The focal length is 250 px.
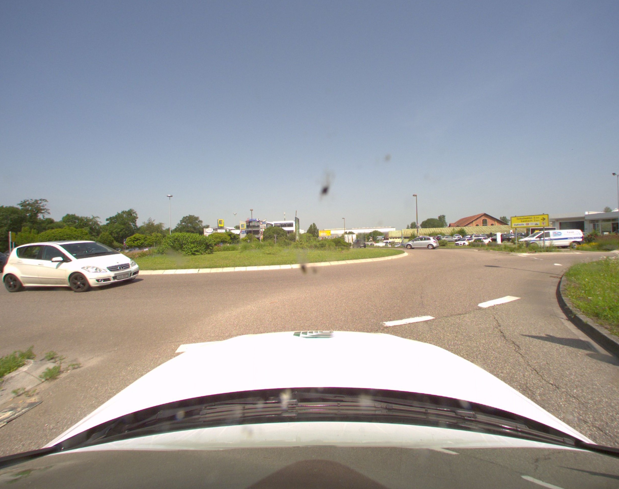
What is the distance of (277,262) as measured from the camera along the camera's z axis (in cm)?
1181

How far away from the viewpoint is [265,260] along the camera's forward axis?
13113 millimetres

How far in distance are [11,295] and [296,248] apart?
14.0m

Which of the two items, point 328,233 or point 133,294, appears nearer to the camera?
point 133,294

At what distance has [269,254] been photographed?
1628cm

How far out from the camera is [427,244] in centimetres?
3031

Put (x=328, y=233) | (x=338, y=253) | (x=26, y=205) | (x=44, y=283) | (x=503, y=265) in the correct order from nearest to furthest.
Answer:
(x=44, y=283) < (x=503, y=265) < (x=338, y=253) < (x=328, y=233) < (x=26, y=205)

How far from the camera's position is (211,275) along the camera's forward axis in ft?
32.3

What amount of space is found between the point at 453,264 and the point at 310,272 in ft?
24.3

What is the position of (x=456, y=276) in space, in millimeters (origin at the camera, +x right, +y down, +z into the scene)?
(5200, 1106, 8716)

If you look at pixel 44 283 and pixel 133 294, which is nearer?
pixel 133 294

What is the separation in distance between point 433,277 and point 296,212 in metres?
17.0

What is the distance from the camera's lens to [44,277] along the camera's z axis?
772cm

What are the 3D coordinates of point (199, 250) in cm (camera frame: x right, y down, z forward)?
(-830, 47, 1861)

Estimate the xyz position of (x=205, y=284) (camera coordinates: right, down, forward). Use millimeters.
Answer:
(-3371, 1272, 7996)

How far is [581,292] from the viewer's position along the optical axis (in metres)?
5.64

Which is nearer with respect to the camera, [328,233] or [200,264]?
[200,264]

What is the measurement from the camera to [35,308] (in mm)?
5928

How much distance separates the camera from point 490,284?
292 inches

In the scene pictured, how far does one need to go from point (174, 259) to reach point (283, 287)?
37.5ft

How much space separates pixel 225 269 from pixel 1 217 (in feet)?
299

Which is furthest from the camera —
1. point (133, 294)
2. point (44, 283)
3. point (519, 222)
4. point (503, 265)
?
point (519, 222)

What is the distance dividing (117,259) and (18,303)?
8.68 feet
